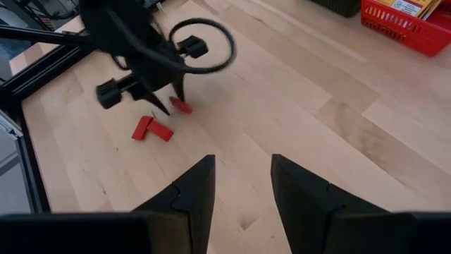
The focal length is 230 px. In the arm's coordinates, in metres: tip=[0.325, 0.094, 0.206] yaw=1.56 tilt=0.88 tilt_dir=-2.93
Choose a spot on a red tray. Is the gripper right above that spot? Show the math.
Red tray: at (421, 34)
Spot straight below the gripper: (276, 217)
Offset right in the picture ~ 0.239 m
Offset up in the picture ~ 0.245 m
Picture right, in the arm's axes = (cos(yaw), sin(yaw)) = (cos(1.56), sin(1.56)) = (0.011, 1.000)
Picture up, in the arm's axes = (-sin(yaw), cos(yaw)) = (-1.000, 0.011)
Move = offset right * picture right + offset up * picture up = 0.239 * (0.011, 1.000) + 0.245 * (-1.000, 0.011) = (-0.242, 0.242) m
New position = tip + move = (0.325, 0.094) + (-0.242, 0.242) = (0.083, 0.336) m
Length of the move = sqrt((-0.242)**2 + 0.242**2) = 0.342 m
Lined up (within 0.02 m)? 0.342 >= 0.02, so no
